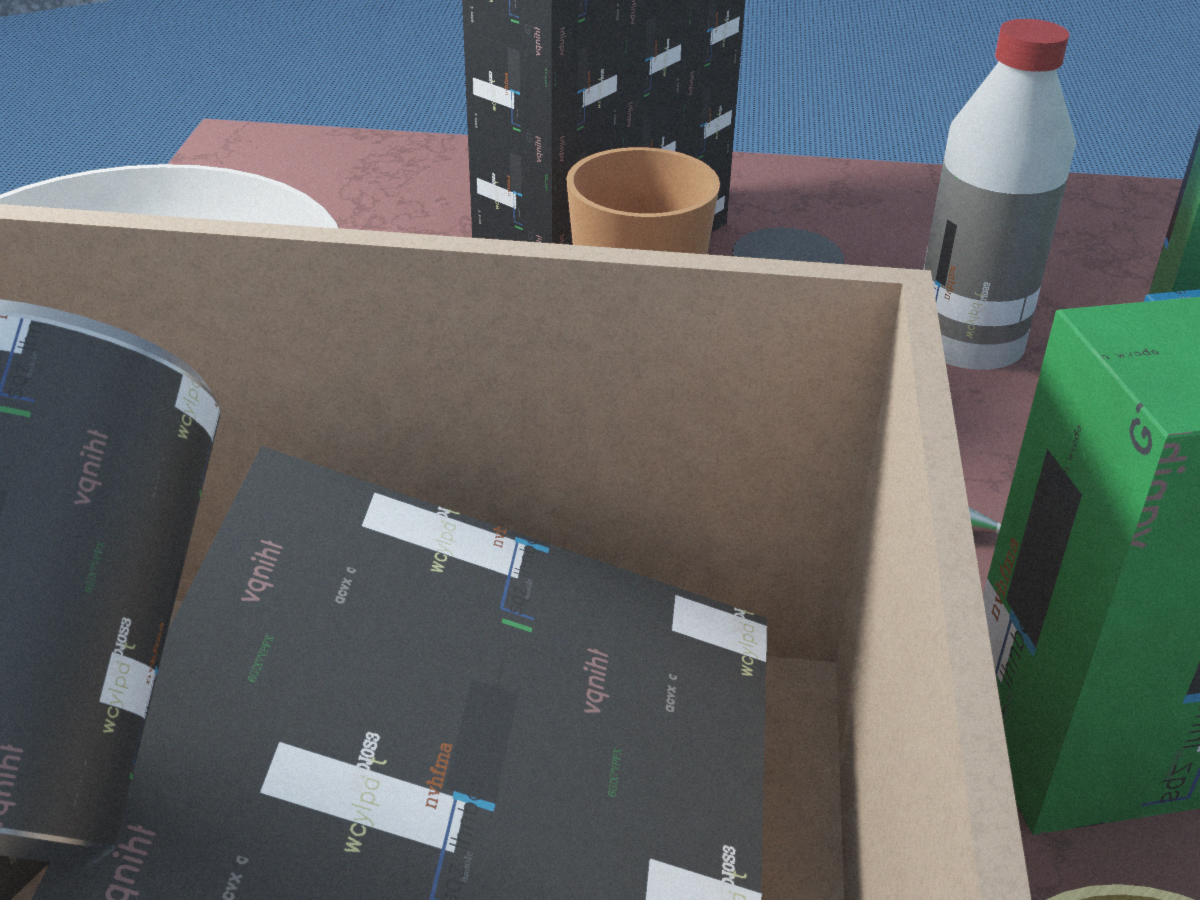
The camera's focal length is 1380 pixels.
How far off is the surface at (x=722, y=191) from whoever took this picture? Answer: 79.0 centimeters.
Please identify which of the bottle located at (x=1001, y=199) and the surface at (x=831, y=748) is nearest the camera. Answer: The surface at (x=831, y=748).
The surface at (x=565, y=161) nearer to the lens than the surface at (x=159, y=73)? Answer: Yes.
Tell me how far into the scene the surface at (x=1137, y=146) sits, measured from the camera. Answer: 233.1 centimeters.
From this vantage point, how far off is the surface at (x=763, y=520)? Answer: 48.8 centimeters.
